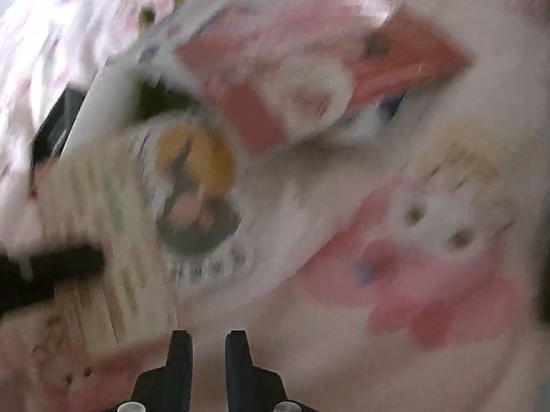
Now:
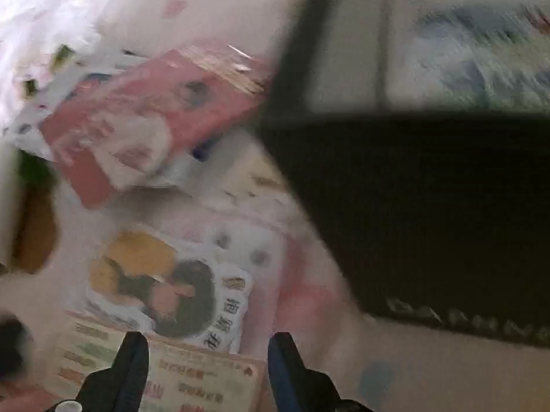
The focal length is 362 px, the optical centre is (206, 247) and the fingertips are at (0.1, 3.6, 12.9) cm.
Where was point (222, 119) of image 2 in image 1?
[412, 74]
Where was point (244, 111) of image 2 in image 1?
[436, 70]
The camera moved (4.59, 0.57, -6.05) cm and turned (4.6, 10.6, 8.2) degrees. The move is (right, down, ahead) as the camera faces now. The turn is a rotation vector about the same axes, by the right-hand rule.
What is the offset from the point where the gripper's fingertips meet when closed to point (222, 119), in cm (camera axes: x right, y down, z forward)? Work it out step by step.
In image 1: (412, 74)
Lens distortion: too large to triangulate
Estimated depth ≈ 20.7 cm
Right of the camera ≈ 1.0 cm
Down from the camera ≈ -7.7 cm
Offset = (right, down, depth) − fingertips = (1.0, -7.7, 20.7) − (0.1, 3.6, 12.9) = (0.9, -11.3, 7.8) cm
Would closing now pinch that exact spot? no
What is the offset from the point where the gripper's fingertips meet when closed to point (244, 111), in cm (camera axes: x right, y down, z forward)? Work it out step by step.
In image 1: (436, 70)
Lens distortion: too large to triangulate
Estimated depth ≈ 20.8 cm
Right of the camera ≈ 2.3 cm
Down from the camera ≈ -8.2 cm
Offset = (right, down, depth) − fingertips = (2.3, -8.2, 20.8) − (0.1, 3.6, 12.9) = (2.2, -11.8, 7.9) cm
Would closing now pinch that exact spot? no
